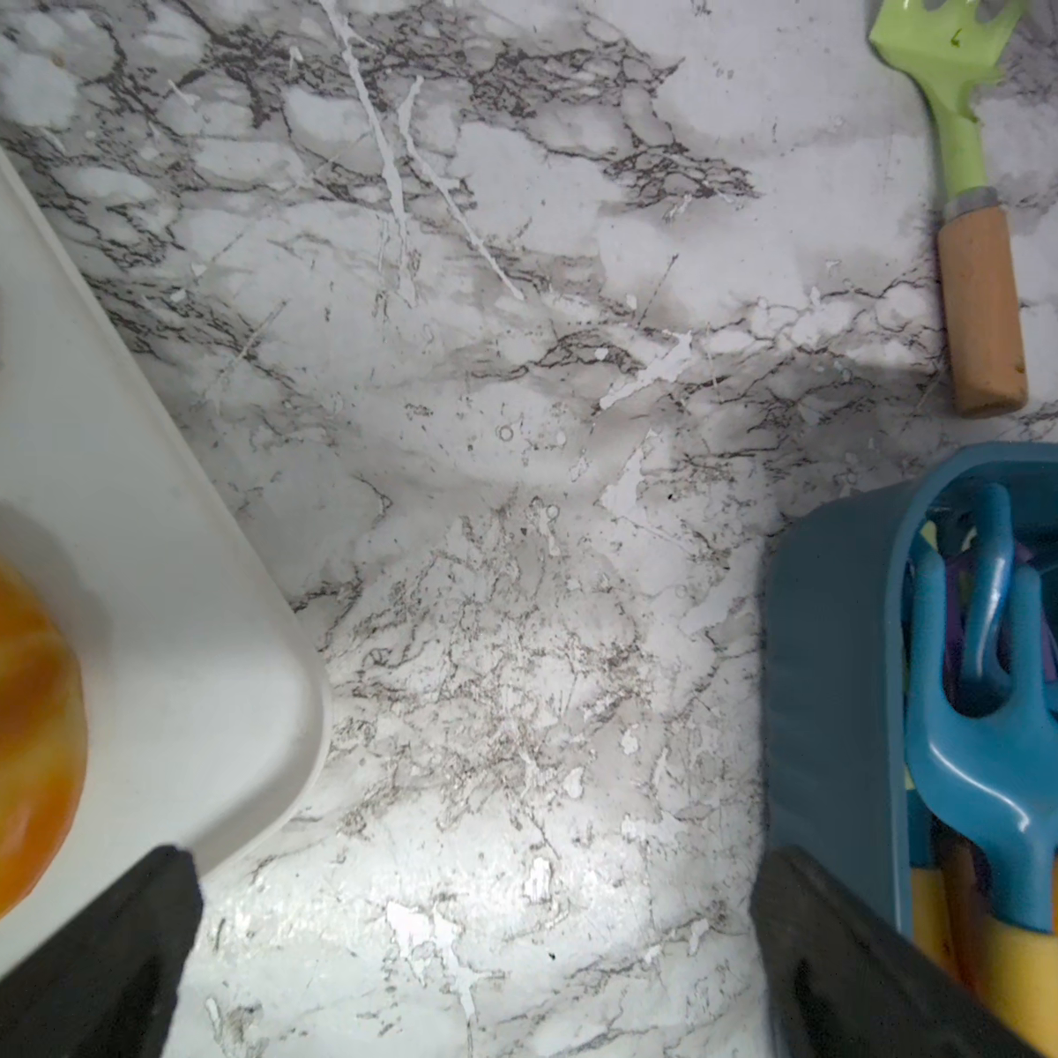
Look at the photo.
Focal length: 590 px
What's your best estimate of how long the wooden handle seen at x=979, y=284 is? No need to be exact. -> around 0.08 m
